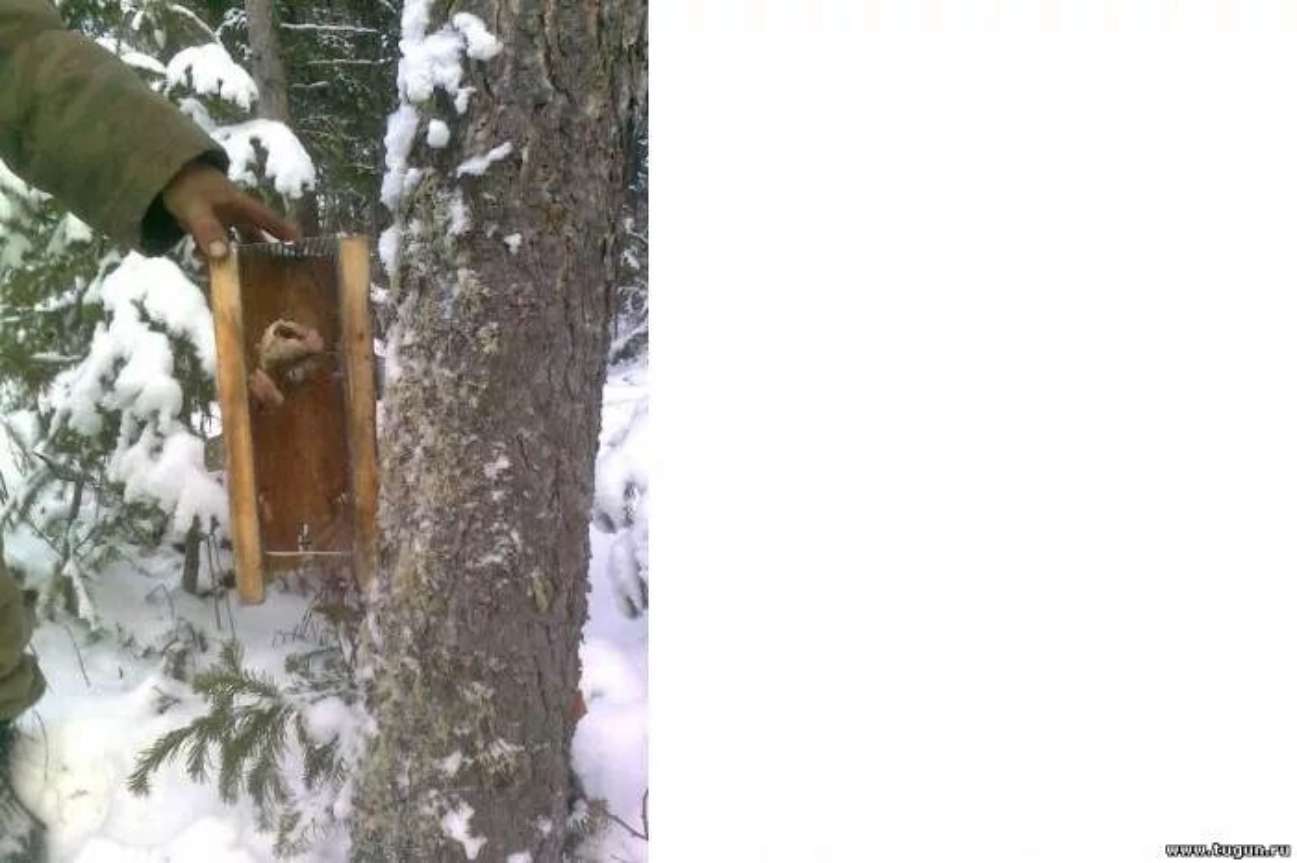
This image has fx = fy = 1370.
> What's your best estimate of how long the wooden plank at <238, 428> is? [meters] A rough figure will do.
0.3
> Let me know the length of the wooden box trap. [meters] A rough figure will do.
0.3
> narrower than 0.011 m, the wooden plank at <238, 428>? (yes/no)
no
> how far away is the wooden box trap from the camera in this shot
[meters] A rough figure will do.
1.5
> Tell me if the wooden box trap would slide into a 0.1 m opening without touching the sides. (yes/no)
no
> How far is the wooden plank at <238, 428> from where the picture was taken? [meters] A rough figure will do.
1.4
